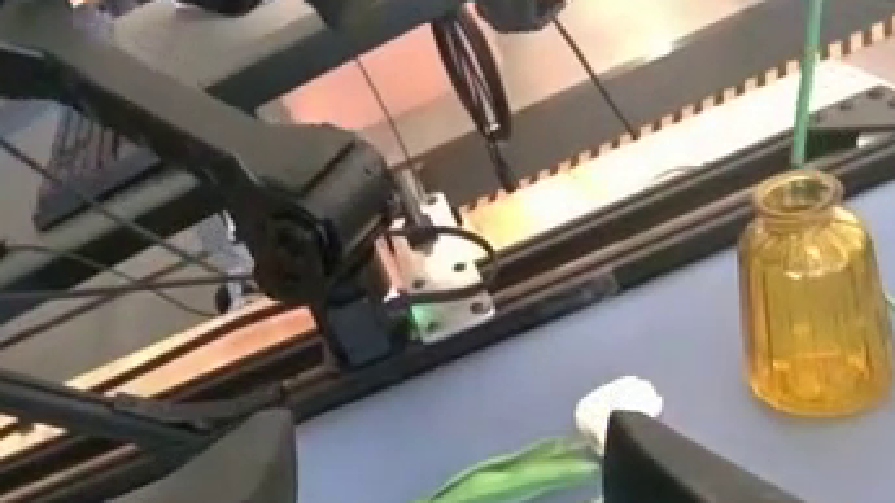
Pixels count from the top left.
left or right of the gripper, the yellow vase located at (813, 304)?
I'm going with right.
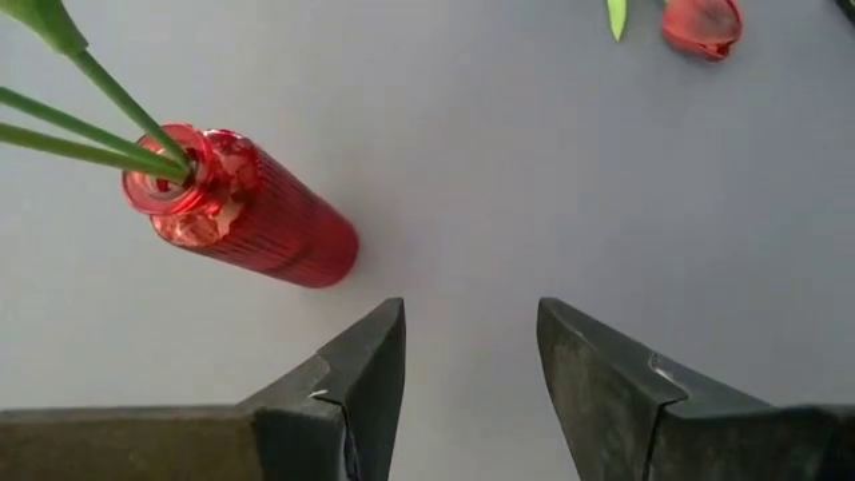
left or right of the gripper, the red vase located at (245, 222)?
I'm going with left.
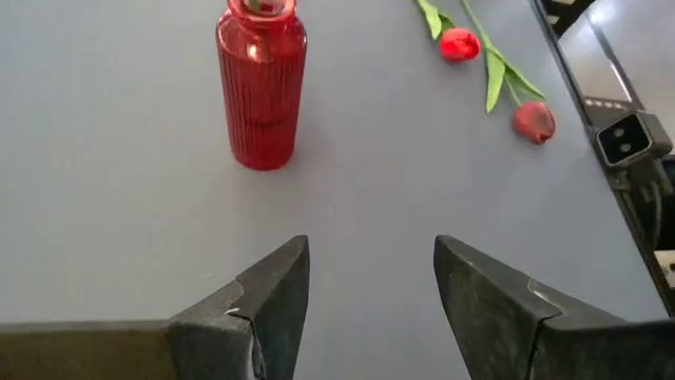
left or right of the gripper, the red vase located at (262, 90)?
I'm going with left.
